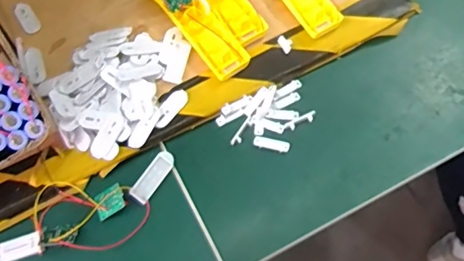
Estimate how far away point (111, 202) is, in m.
0.476
